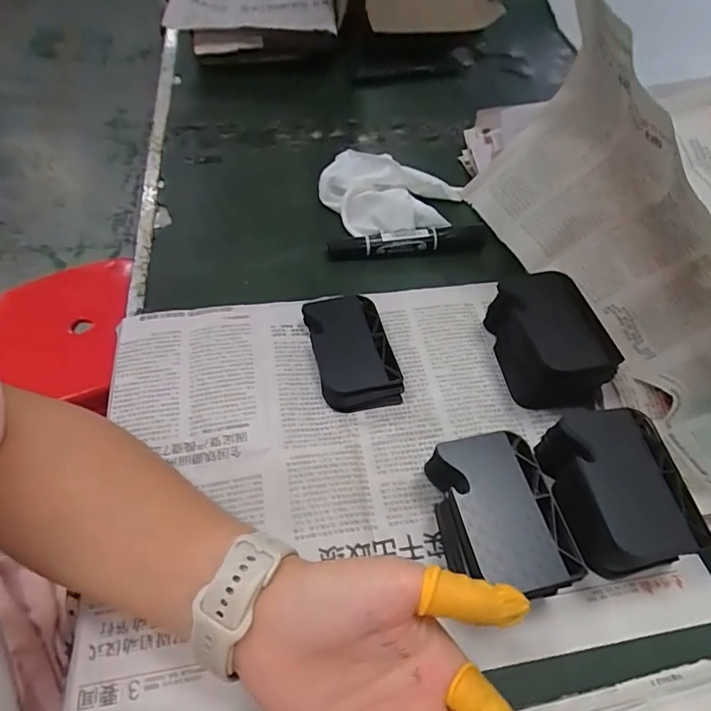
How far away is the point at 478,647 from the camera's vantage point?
26.7 cm

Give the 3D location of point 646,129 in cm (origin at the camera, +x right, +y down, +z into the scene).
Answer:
(18.8, -14.6, 32.1)

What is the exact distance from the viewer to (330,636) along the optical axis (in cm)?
20.7

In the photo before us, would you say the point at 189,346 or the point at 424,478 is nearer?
the point at 424,478

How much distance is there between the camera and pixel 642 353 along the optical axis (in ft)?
1.202

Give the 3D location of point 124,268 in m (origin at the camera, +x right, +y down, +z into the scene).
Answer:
(-0.387, -0.145, 0.831)

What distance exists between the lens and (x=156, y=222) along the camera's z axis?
434mm

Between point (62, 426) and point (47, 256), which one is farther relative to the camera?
point (47, 256)

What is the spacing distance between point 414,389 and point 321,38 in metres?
0.417

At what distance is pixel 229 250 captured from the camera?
0.429 meters

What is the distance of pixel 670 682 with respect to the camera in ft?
0.863

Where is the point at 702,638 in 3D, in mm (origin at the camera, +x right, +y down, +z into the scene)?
(193, 158, 276)

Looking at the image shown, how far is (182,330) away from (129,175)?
126.5cm

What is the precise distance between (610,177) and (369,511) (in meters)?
0.332

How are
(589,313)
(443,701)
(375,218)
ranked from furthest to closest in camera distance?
(375,218) → (589,313) → (443,701)

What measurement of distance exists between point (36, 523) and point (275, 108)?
0.453 meters

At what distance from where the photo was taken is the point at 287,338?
38.0 cm

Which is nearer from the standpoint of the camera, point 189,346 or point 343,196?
point 189,346

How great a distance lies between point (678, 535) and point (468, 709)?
0.142 m

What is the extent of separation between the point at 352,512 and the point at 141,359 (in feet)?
0.610

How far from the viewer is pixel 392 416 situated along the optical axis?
0.348 meters

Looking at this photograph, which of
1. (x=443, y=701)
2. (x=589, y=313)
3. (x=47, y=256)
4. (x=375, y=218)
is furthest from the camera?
(x=47, y=256)

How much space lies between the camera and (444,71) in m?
0.626
